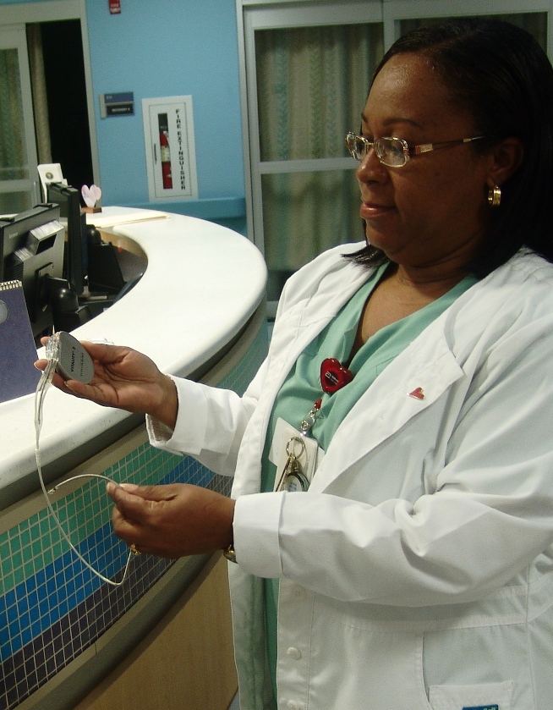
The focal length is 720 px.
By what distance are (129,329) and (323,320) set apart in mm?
564

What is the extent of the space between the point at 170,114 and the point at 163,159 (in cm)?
35

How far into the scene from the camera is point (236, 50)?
219 inches

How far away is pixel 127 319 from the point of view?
1684 millimetres

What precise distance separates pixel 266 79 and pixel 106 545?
5.18 m

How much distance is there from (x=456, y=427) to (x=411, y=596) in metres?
0.21

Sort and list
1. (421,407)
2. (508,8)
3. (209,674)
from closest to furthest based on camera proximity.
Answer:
1. (421,407)
2. (209,674)
3. (508,8)

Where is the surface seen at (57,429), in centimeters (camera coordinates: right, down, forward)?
(-31, 11, 102)

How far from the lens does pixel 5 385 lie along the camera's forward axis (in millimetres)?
1142

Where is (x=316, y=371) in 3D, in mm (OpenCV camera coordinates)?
(63, 27, 1131)

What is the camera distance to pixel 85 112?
296 inches

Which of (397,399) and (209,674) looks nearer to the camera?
(397,399)

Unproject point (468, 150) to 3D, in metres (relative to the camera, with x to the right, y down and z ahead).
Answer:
(0.26, -0.27, 0.96)

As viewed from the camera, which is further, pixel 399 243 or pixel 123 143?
pixel 123 143

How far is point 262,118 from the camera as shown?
5805 mm

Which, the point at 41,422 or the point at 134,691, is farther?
the point at 134,691

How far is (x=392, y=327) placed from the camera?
1064 mm

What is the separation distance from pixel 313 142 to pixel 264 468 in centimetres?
509

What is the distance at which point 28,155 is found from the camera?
6031mm

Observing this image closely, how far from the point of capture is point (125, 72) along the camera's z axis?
5695mm

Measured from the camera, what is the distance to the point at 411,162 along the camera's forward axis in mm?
968

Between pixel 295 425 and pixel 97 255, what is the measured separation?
2.41m

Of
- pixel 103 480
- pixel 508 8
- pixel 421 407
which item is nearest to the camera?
pixel 421 407
